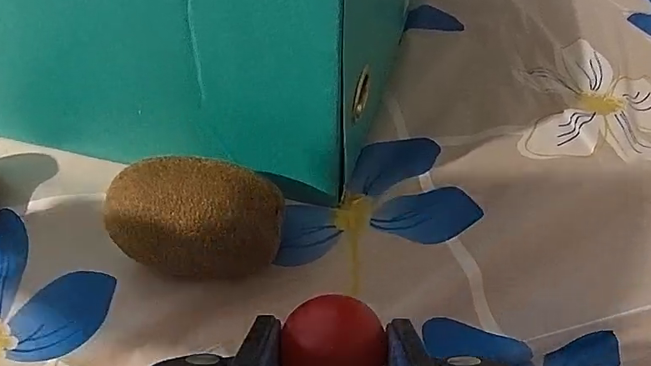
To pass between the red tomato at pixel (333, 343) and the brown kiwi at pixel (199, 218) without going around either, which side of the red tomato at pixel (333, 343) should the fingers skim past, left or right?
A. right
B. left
B
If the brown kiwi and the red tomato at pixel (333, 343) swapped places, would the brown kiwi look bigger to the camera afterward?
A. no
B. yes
B
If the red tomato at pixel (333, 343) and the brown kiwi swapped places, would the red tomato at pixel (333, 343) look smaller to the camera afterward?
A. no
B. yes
B
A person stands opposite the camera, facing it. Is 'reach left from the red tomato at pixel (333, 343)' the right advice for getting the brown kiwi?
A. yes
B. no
B
